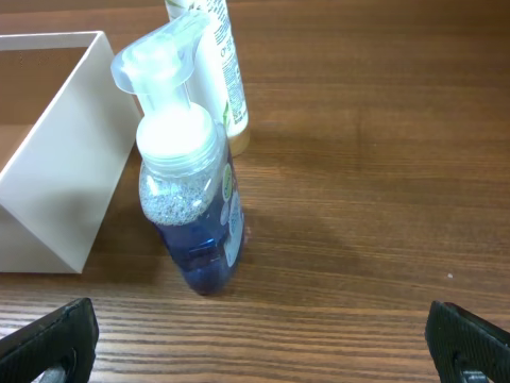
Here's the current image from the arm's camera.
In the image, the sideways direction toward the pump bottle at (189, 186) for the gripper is left.
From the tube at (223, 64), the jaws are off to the right as seen in the photo.
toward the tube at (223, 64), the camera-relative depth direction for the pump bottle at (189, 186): farther
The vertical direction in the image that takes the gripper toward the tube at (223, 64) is up.
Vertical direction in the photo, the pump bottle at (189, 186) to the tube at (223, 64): up.
